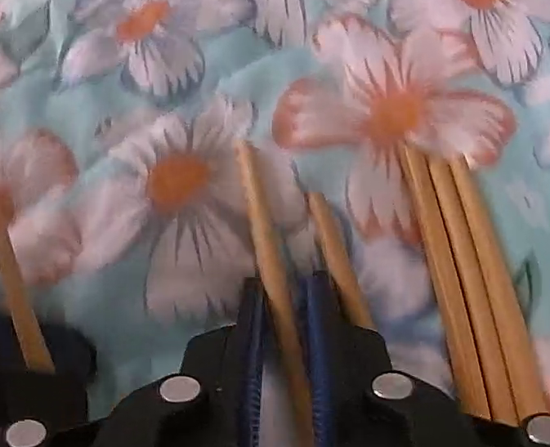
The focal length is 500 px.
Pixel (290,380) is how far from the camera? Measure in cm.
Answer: 11.3
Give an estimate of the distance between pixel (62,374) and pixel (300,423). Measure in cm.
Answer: 5.5
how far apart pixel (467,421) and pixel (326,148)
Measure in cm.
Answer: 8.7
